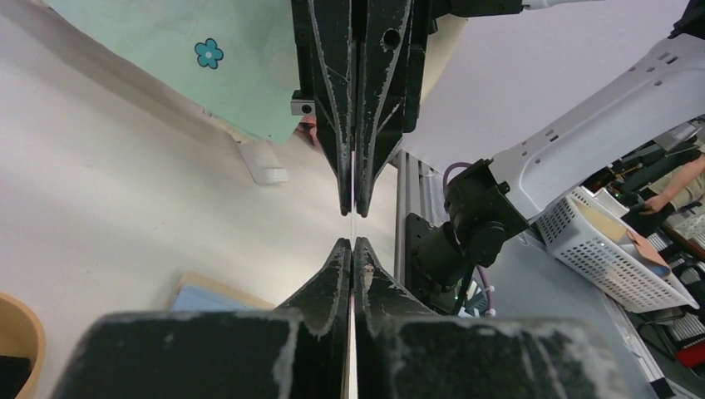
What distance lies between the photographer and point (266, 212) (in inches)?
14.84

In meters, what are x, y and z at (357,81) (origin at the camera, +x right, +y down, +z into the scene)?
(-0.001, -0.055, 0.166)

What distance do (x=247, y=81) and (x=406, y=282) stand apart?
0.27 meters

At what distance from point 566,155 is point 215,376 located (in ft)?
1.22

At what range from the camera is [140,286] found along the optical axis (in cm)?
25.4

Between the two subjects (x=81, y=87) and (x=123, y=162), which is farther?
(x=81, y=87)

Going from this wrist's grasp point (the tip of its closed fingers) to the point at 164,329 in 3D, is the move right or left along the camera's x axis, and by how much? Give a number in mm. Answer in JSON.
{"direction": "left", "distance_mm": 16}

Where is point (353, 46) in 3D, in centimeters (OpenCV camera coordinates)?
(-0.2, -7.1, 16.4)

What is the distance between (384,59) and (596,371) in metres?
0.15

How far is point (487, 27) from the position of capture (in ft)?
1.86

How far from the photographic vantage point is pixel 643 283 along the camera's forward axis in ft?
2.36

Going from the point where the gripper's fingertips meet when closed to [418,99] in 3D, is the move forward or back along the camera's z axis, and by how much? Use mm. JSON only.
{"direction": "forward", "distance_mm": 56}

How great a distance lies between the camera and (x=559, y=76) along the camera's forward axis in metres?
0.60

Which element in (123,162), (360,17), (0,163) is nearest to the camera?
(360,17)

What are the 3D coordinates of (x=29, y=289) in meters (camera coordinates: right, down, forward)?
(-0.200, 0.054, 0.216)

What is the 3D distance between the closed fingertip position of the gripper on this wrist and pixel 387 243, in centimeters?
31.4

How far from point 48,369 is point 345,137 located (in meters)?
0.21

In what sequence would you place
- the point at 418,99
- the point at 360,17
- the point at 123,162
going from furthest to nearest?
the point at 123,162 → the point at 418,99 → the point at 360,17

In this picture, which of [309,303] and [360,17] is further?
[360,17]

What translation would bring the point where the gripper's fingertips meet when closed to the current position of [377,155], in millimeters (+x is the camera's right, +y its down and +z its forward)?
(12, -43, 45)

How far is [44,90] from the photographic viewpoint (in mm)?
326

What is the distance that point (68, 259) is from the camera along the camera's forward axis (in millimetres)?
239

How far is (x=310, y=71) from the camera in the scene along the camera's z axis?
210 mm

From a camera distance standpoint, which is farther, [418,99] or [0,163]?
[0,163]

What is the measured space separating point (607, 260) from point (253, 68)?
0.74 m

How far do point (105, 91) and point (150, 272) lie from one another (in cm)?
22.3

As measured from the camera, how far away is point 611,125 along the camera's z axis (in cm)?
31.2
